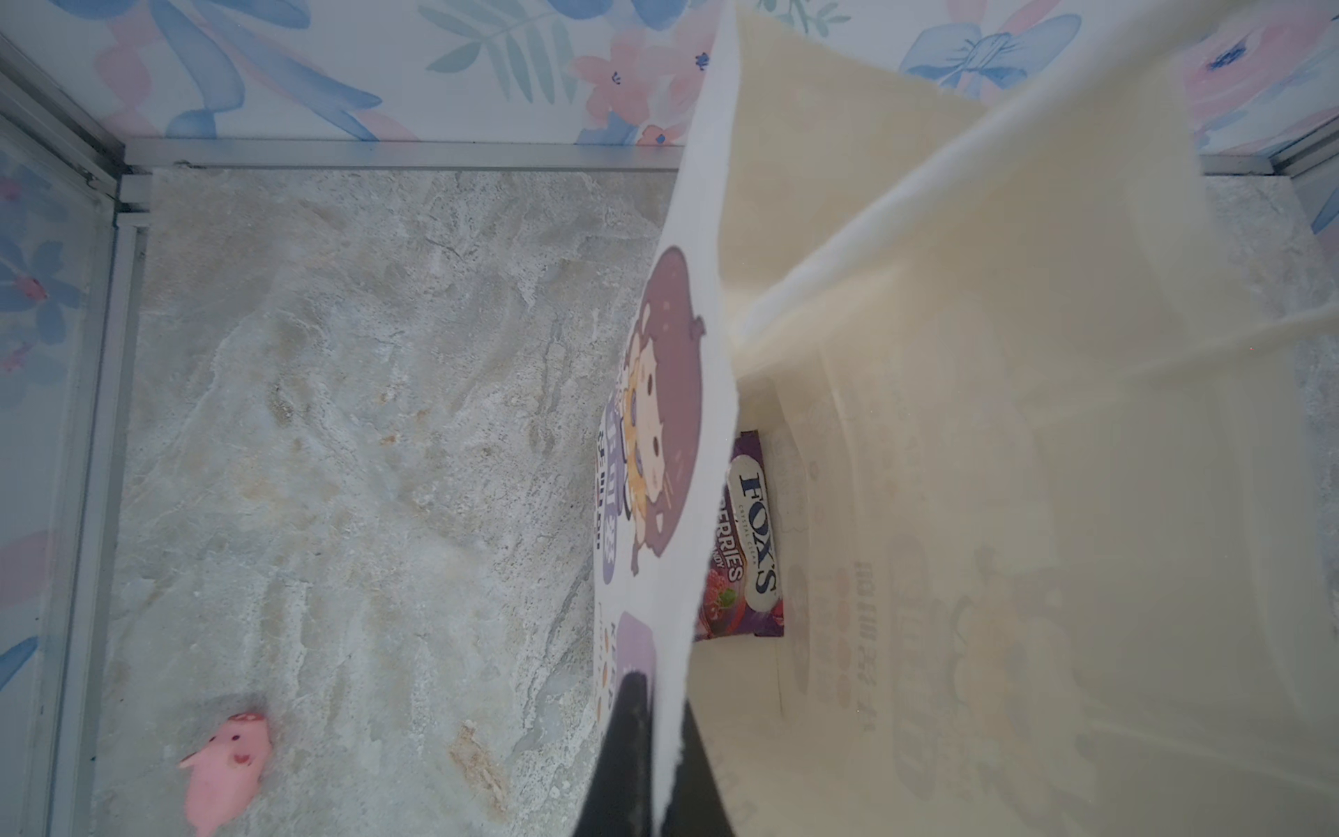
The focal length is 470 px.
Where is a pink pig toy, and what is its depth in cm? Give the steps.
Position in the image: (225, 765)
Edge pixels: (204, 747), (251, 799)
Apparent size = sqrt((251 - 204)**2 + (799 - 747)**2) = 70 px
Real size ~ 3.6 cm
Distance from the camera = focal length * real size / apparent size = 470 * 3.6 / 70 = 24.2 cm
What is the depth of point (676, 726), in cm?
6.8
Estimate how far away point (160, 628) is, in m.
0.274
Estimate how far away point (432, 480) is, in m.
0.315
